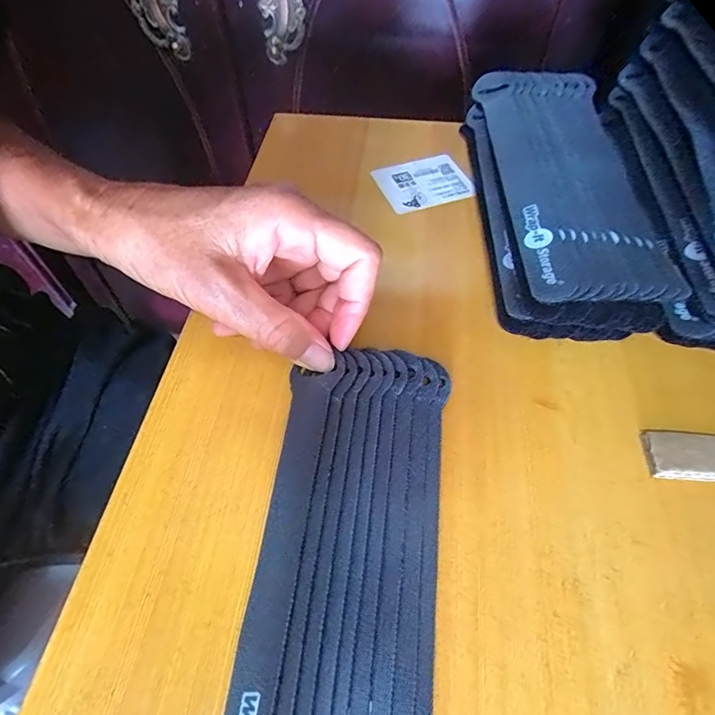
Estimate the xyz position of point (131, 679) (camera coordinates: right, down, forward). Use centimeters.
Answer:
(-7.5, 10.6, 15.0)

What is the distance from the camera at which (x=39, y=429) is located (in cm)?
30.3

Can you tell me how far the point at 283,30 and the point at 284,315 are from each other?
0.359 meters

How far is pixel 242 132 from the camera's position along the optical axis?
49.4 centimetres

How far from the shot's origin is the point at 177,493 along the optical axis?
0.185m

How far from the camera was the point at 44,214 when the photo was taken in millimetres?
217

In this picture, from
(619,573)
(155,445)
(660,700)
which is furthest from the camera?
(155,445)

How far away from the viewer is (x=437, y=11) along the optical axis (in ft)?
1.320

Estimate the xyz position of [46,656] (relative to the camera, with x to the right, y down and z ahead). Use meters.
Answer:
(-0.105, 0.101, 0.154)

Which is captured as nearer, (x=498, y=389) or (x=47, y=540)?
(x=498, y=389)

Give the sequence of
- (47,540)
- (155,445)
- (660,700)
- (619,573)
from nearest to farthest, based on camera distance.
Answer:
(660,700)
(619,573)
(155,445)
(47,540)

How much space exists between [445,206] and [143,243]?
0.190m

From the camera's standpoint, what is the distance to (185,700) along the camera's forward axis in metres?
0.147

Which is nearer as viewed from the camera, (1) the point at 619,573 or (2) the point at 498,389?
(1) the point at 619,573

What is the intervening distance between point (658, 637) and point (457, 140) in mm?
322

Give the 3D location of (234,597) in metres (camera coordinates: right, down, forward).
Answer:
(-0.044, 0.086, 0.163)

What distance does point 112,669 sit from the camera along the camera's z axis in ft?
0.498

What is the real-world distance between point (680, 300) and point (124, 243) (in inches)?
9.36

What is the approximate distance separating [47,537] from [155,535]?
7.32 inches

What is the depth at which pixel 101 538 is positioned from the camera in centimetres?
17.6

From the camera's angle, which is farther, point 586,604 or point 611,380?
point 611,380

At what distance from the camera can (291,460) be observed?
0.188m

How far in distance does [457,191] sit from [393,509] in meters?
0.219
